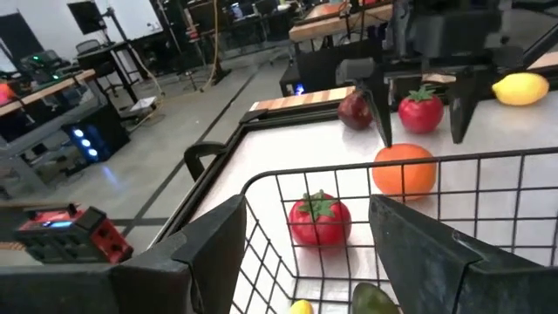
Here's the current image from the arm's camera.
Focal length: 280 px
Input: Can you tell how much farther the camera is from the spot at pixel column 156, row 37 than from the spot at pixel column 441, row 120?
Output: 3.87 meters
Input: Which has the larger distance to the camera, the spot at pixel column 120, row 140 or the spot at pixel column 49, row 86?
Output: the spot at pixel column 120, row 140
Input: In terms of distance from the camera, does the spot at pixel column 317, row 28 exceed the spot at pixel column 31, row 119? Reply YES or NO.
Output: NO
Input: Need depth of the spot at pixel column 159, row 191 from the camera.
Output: 2.19 meters
